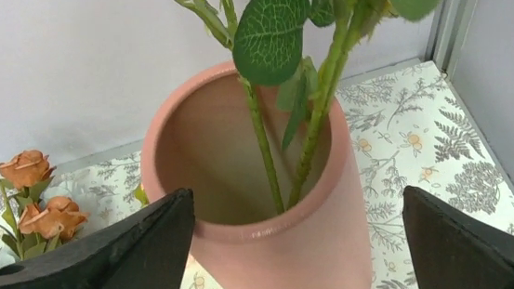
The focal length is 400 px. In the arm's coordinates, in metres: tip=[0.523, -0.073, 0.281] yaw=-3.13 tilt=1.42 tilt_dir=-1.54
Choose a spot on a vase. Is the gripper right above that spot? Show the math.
Vase: pixel (288, 259)
Where the gripper would land: (298, 202)
Gap right in the picture: about -0.008 m
Gap up in the picture: about -0.014 m
Picture right, in the arm's axes = (cos(yaw), sin(yaw)) = (cos(-3.13), sin(-3.13)) = (-1.000, -0.012)
Picture up, in the arm's axes = (-sin(yaw), cos(yaw)) = (0.012, -1.000)
Move = gap right * picture right + gap up * picture up = -0.008 * (-1.000, -0.012) + (-0.014) * (0.012, -1.000) = (0.008, 0.014) m
Target = tip + move = (0.523, -0.073) + (0.008, 0.014) = (0.531, -0.059) m
Distance to move = sqrt(0.008^2 + 0.014^2) = 0.016 m
Lined up (within 0.02 m)? 0.016 < 0.02, so yes
